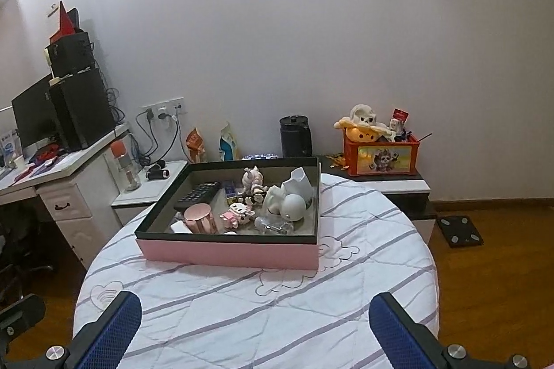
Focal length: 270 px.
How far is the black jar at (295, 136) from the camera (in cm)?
121.9
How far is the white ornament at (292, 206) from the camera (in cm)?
43.4
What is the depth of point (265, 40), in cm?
105.4
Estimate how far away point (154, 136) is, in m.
1.400
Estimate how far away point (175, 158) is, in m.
1.471
